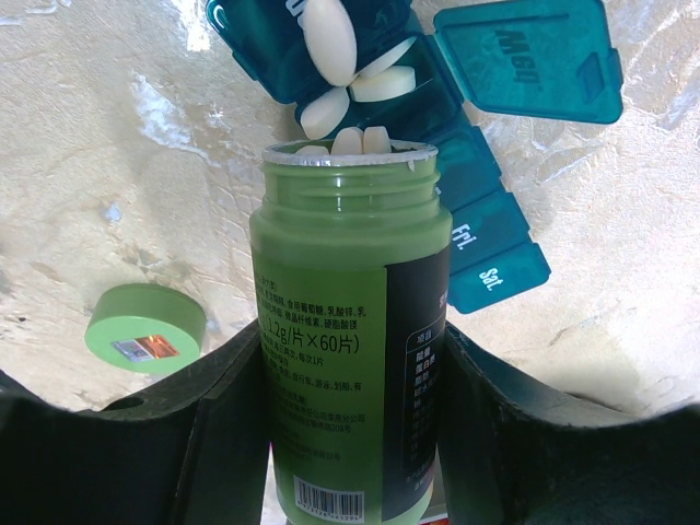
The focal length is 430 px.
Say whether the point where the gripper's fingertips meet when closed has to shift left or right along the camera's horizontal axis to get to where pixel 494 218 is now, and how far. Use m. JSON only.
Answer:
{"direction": "right", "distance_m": 0.047}

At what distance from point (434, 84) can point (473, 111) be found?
3.0 centimetres

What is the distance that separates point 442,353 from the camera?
10.7 centimetres

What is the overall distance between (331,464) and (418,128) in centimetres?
9.1

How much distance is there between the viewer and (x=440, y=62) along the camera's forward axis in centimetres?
10.6

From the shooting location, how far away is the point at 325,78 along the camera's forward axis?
10.1 centimetres

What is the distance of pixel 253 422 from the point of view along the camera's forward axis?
0.093 metres

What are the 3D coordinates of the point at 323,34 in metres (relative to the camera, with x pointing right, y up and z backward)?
(-0.007, 0.049, -0.090)

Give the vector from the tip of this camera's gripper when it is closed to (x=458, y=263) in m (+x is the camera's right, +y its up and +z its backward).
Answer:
(0.038, 0.020, -0.009)

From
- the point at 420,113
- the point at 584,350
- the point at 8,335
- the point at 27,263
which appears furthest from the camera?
the point at 584,350

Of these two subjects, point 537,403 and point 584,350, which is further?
point 584,350

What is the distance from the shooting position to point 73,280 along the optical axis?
0.603ft

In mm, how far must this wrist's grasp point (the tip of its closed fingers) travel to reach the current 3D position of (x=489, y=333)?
117

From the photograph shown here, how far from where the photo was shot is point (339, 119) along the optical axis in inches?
4.56

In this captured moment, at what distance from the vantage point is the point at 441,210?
0.097 meters

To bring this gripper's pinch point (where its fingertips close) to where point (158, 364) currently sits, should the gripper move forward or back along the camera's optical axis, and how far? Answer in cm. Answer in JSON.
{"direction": "forward", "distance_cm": 5.7}

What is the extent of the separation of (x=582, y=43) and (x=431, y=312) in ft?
0.192

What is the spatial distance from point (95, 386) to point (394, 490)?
8.72 inches

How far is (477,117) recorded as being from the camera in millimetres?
139

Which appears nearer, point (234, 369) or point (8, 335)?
point (234, 369)

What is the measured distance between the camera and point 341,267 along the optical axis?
0.084 metres

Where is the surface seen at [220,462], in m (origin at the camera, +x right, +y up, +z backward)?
(-0.023, -0.032, -0.071)

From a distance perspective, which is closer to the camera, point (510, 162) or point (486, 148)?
point (486, 148)

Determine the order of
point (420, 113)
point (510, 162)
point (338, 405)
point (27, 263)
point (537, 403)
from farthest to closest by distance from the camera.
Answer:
point (27, 263)
point (510, 162)
point (420, 113)
point (338, 405)
point (537, 403)

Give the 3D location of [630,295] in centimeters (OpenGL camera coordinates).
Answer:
(14.1, -1.4, -22.1)

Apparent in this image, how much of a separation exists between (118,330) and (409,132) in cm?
14.8

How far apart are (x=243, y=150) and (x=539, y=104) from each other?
92mm
